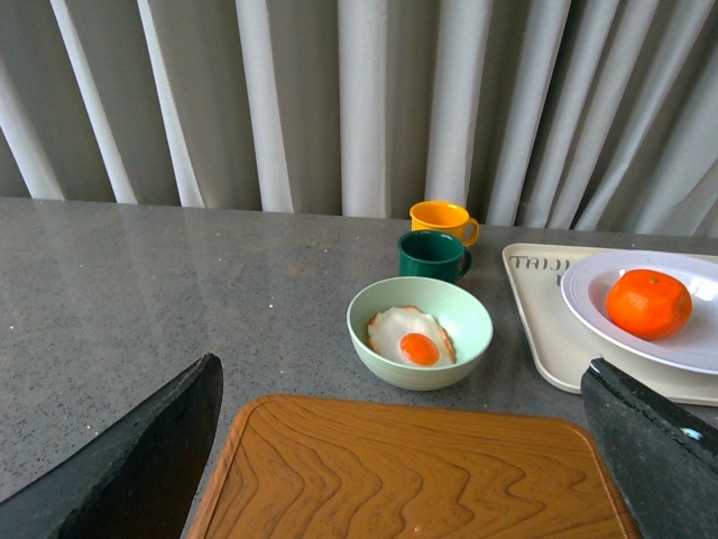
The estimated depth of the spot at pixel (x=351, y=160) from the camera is 25.6 inches.
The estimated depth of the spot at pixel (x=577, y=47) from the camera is 20.7 inches.
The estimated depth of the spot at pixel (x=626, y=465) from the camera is 3.3 inches.
